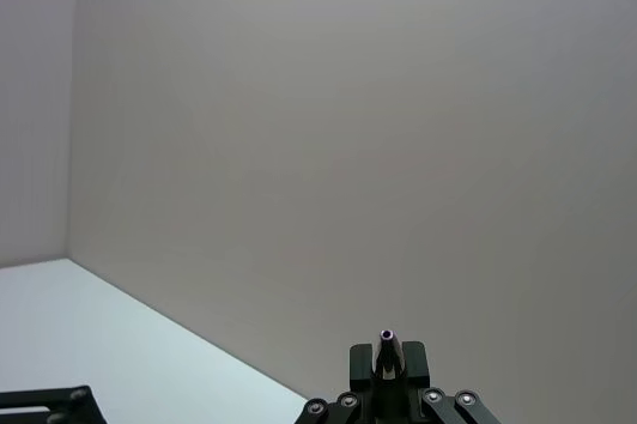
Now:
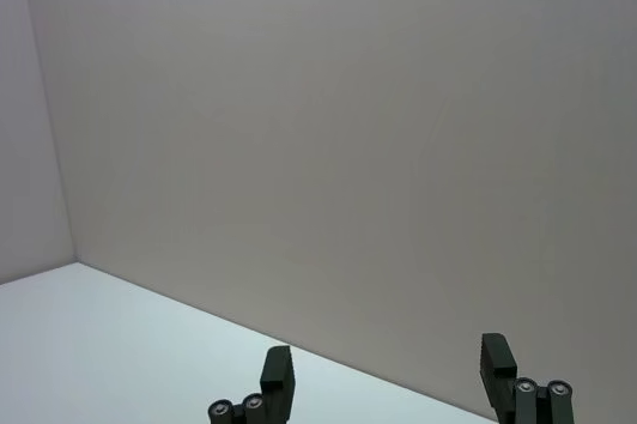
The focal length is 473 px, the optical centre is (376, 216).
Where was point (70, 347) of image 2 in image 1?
[55, 344]
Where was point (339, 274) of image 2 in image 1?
[322, 318]
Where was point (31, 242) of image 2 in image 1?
[27, 232]
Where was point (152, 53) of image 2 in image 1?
[186, 87]
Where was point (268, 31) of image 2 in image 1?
[299, 95]
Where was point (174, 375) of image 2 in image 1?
[153, 387]
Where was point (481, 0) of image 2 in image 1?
[487, 117]
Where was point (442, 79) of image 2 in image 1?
[444, 172]
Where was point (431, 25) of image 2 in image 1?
[442, 126]
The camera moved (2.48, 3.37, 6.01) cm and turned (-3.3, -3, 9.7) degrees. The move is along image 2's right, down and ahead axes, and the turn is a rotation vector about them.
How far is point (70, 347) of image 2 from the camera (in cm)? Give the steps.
Match in image 1: (55, 344)
Lens distortion: small
Corrected for the turn = (55, 344) rotated by (3.3, 3, -9.7) degrees = (117, 359)
Shift in x = 117 − 70 = 47 px
Pixels from centre = 117 − 376 = -259 px
Depth = (focal length × move right − pixels from centre × move ahead) ÷ shift = (473 × 2.48 − (-259) × 6.01) ÷ 47 = (1173.04 − (-1556.59)) ÷ 47 = 2729.63 ÷ 47 = 58.1 cm
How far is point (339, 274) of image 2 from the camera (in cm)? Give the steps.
Match in image 1: (322, 318)
Lens distortion: small
Corrected for the turn = (322, 318) rotated by (3.3, 3, -9.7) degrees = (363, 295)
Shift in x = 363 − 339 = 24 px
Pixels from centre = 363 − 376 = -13 px
Depth = (focal length × move right − pixels from centre × move ahead) ÷ shift = (473 × 2.48 − (-13) × 6.01) ÷ 24 = (1173.04 − (-78.13)) ÷ 24 = 1251.17 ÷ 24 = 52.1 cm
